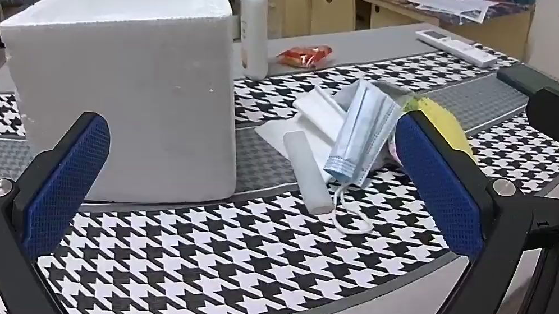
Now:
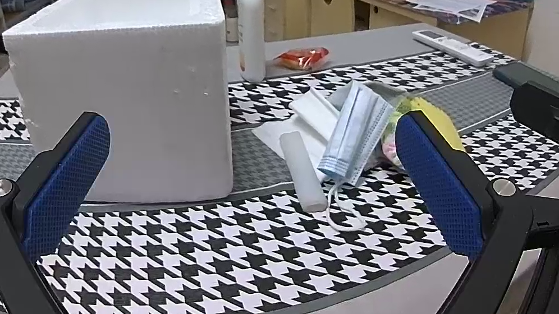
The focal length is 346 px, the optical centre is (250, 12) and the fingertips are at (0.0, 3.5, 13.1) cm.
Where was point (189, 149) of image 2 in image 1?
[193, 148]
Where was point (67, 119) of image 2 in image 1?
[68, 119]
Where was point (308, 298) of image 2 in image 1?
[315, 304]
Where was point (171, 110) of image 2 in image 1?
[176, 108]
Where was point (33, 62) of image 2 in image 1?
[31, 55]
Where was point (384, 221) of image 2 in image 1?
[391, 224]
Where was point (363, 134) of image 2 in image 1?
[371, 134]
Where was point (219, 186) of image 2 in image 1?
[221, 186]
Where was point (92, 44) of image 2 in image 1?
[93, 36]
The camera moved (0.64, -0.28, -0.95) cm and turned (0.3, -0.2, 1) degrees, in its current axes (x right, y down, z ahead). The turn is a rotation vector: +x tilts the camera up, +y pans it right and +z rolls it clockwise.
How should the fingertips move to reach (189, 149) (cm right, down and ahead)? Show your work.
Same point in image 1: (193, 148)
Lens distortion: small
Without the rotation = (193, 148) rotated by (-0.3, 0.2, -1) degrees = (197, 151)
Shift in x = 197 - 189 = 8 px, too small to triangulate
Depth by eye ≈ 24.7 cm
Right of the camera ≈ -4.7 cm
Down from the camera ≈ 10.5 cm
Offset = (right, down, depth) - fingertips = (-4.7, 10.5, 24.7) - (0.0, 3.5, 13.1) = (-4.7, 7.0, 11.6) cm
Between the fingers? no
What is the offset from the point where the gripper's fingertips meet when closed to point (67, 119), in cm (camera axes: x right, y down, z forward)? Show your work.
Same point in image 1: (68, 119)
Lens distortion: too large to triangulate
Depth by eye ≈ 22.7 cm
Right of the camera ≈ -13.8 cm
Down from the camera ≈ 8.2 cm
Offset = (right, down, depth) - fingertips = (-13.8, 8.2, 22.7) - (0.0, 3.5, 13.1) = (-13.8, 4.7, 9.6) cm
Between the fingers? no
